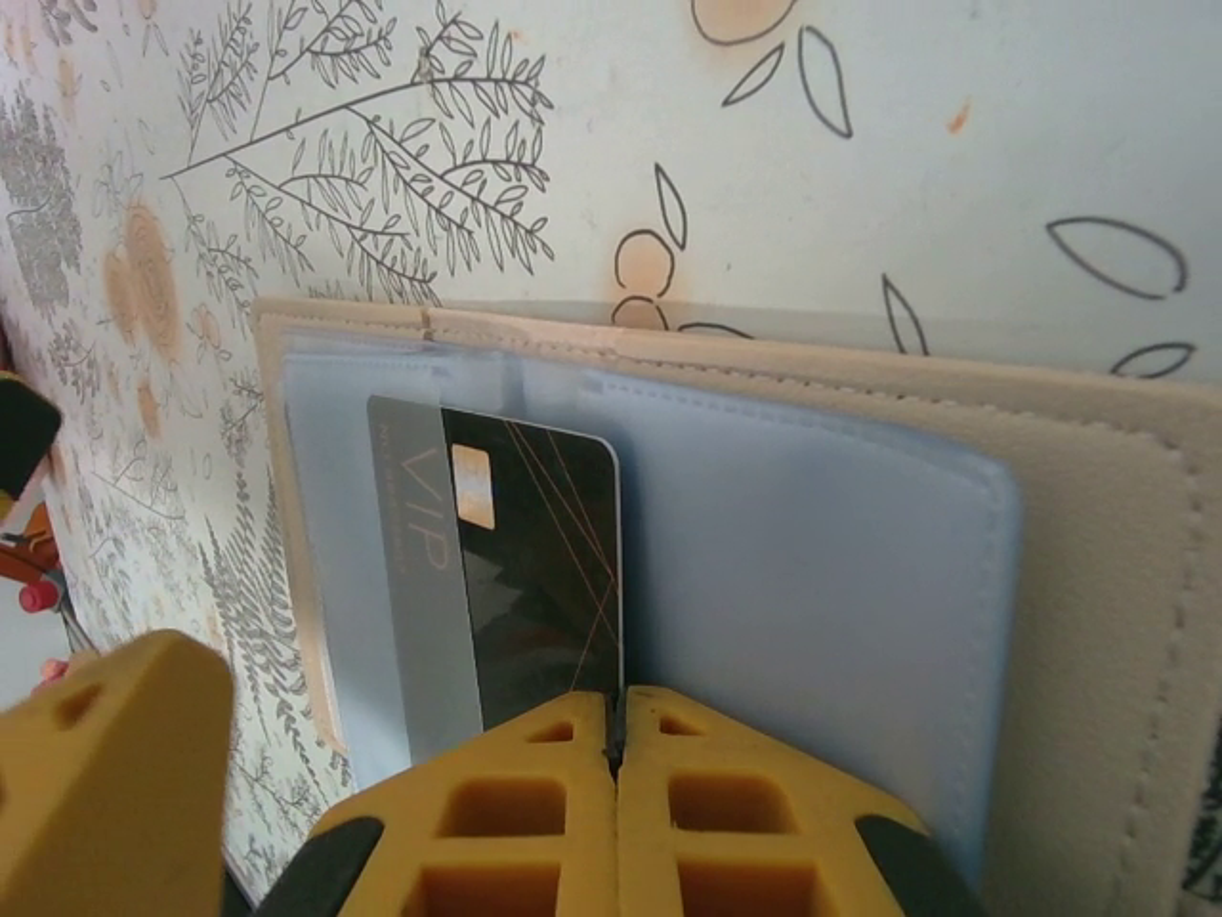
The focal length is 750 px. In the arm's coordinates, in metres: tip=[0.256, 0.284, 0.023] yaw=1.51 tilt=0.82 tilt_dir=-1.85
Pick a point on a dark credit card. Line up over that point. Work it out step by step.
Dark credit card: at (537, 554)
Where the gripper would land: (669, 699)
Offset right in the image ≈ -0.014 m
Offset up in the image ≈ 0.020 m
Image right, in the arm's axes = (cos(yaw), sin(yaw)) = (cos(1.51), sin(1.51)) = (0.061, 0.998)
Image up, in the arm's axes = (-sin(yaw), cos(yaw)) = (-0.998, 0.061)
Move = offset right × image right + offset up × image up = -0.014 × (0.061, 0.998) + 0.020 × (-0.998, 0.061) = (-0.021, -0.013) m
Target = tip + move = (0.256, 0.284) + (-0.021, -0.013) = (0.235, 0.271) m
Length of the move = √((-0.021)² + (-0.013)²) = 0.025 m
Already lined up (within 0.02 m)? 0.025 ≥ 0.02, so no
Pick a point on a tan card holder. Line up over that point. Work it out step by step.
Tan card holder: at (1127, 575)
Where the gripper would land: (669, 699)
Offset right in the image ≈ 0.046 m
Offset up in the image ≈ 0.034 m
Image right, in the arm's axes = (cos(yaw), sin(yaw)) = (cos(1.51), sin(1.51)) = (0.061, 0.998)
Image up, in the arm's axes = (-sin(yaw), cos(yaw)) = (-0.998, 0.061)
Move = offset right × image right + offset up × image up = 0.046 × (0.061, 0.998) + 0.034 × (-0.998, 0.061) = (-0.031, 0.048) m
Target = tip + move = (0.256, 0.284) + (-0.031, 0.048) = (0.225, 0.332) m
Length of the move = √((-0.031)² + 0.048²) = 0.057 m
Already lined up (within 0.02 m)? 0.057 ≥ 0.02, so no
